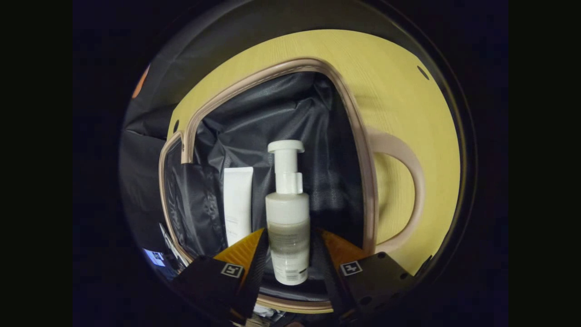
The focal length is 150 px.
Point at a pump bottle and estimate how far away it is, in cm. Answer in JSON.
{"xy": [288, 227], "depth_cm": 10.7}
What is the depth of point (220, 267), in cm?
6.1
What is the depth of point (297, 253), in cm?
10.9
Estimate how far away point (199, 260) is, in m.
0.062
